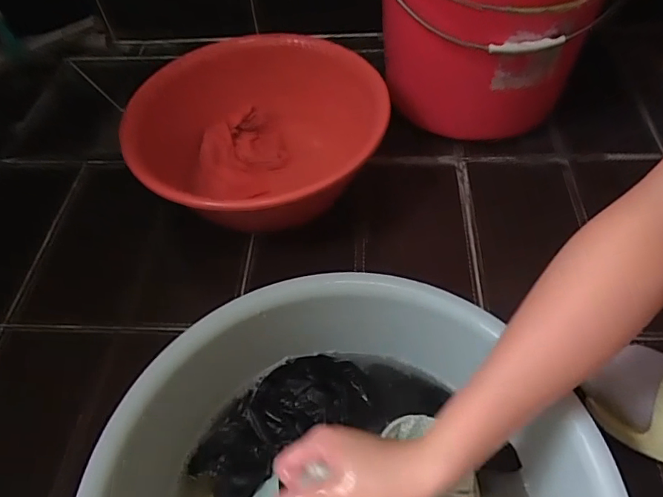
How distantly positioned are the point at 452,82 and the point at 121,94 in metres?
0.708

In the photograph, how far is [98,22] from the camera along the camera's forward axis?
985mm

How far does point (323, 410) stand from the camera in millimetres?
480

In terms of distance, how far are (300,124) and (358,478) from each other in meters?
0.606

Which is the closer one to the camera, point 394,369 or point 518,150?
point 394,369

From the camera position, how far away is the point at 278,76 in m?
0.779

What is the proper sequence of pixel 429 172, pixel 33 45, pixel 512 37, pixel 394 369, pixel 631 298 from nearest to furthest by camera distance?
pixel 631 298, pixel 394 369, pixel 512 37, pixel 429 172, pixel 33 45

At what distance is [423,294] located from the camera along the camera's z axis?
1.487 feet

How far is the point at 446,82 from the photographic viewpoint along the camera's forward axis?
2.184ft

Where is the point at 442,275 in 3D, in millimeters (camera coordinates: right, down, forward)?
(155, 38, 685)

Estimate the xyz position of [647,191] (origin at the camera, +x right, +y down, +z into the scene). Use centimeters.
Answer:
(19.7, -3.6, 30.5)

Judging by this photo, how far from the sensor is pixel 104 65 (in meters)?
0.985

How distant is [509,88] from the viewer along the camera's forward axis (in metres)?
0.674

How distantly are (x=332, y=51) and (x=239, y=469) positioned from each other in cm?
59.7

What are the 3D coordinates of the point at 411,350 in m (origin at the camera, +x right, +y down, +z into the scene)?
(0.081, 0.103, 0.495)

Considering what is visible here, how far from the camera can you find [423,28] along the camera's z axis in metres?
0.618

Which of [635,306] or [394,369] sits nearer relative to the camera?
[635,306]

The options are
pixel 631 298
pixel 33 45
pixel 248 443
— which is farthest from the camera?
pixel 33 45

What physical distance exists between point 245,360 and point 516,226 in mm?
517

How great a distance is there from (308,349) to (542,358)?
0.259 m

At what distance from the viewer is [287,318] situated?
0.474m

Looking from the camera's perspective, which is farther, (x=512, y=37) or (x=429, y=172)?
(x=429, y=172)

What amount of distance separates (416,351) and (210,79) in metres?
0.531
